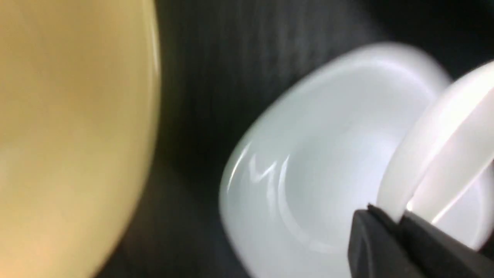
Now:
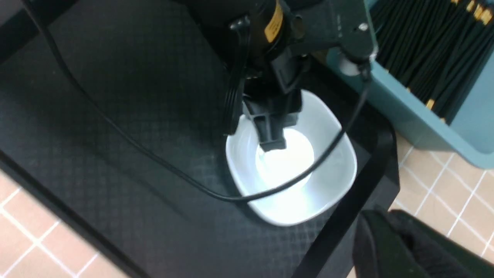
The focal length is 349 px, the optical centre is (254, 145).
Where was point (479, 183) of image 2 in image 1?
out of view
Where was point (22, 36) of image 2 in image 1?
out of view
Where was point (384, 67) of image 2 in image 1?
out of view
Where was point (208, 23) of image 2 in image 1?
moved
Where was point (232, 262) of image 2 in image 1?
out of view
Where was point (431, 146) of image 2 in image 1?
out of view
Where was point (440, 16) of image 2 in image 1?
out of view
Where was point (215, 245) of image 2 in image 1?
out of view
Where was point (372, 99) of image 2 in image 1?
out of view
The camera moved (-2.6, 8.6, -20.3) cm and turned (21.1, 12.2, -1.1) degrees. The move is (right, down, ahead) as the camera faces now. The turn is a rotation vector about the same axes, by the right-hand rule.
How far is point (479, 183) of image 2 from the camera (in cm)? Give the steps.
Match in image 1: out of view, so can't triangulate
Depth by eye ≈ 43.8 cm
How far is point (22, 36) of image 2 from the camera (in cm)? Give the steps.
Match in image 1: out of view, so can't triangulate
Depth by eye ≈ 34.3 cm
